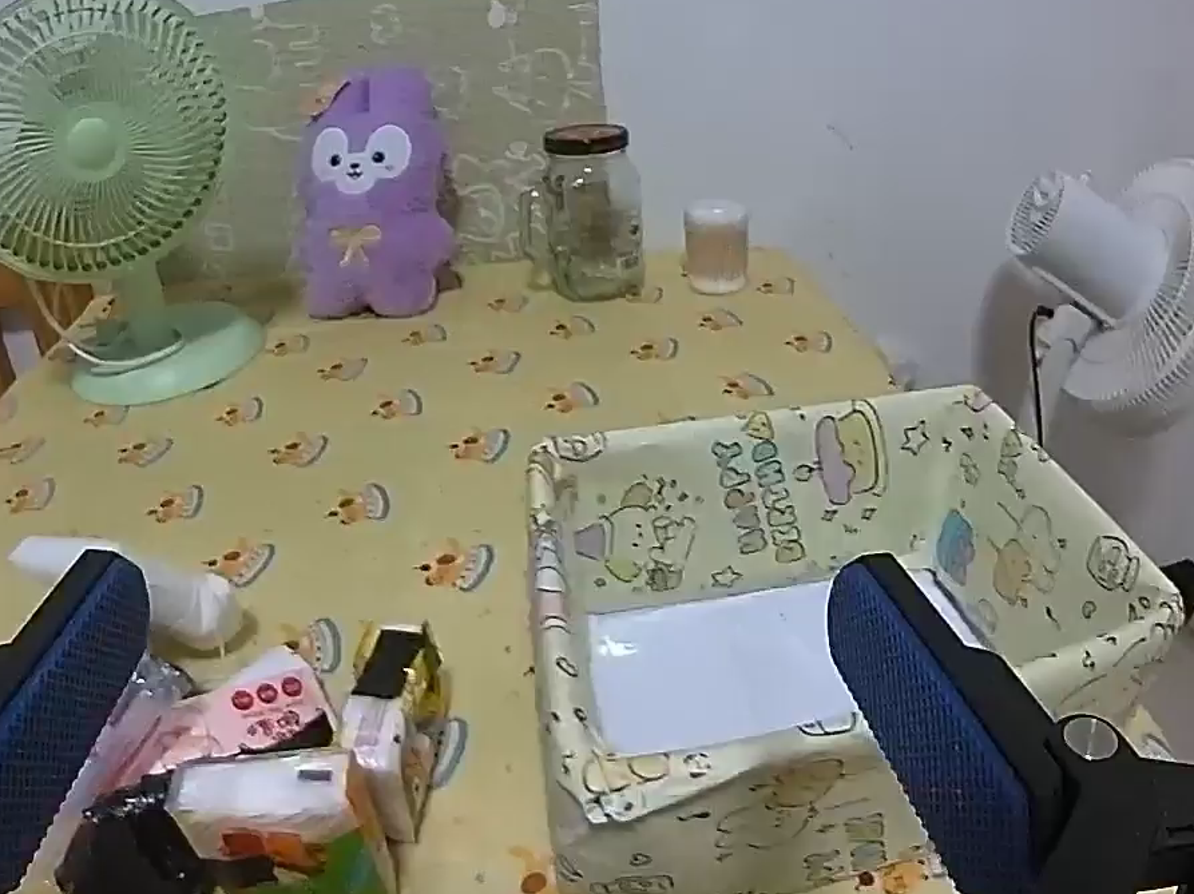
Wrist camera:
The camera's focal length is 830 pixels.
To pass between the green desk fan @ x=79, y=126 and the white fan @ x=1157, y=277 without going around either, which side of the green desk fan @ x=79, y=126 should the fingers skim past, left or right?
right
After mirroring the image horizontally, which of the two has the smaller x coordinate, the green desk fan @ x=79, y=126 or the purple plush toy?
the purple plush toy
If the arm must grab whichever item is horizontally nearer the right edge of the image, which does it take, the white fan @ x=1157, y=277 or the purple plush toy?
the white fan
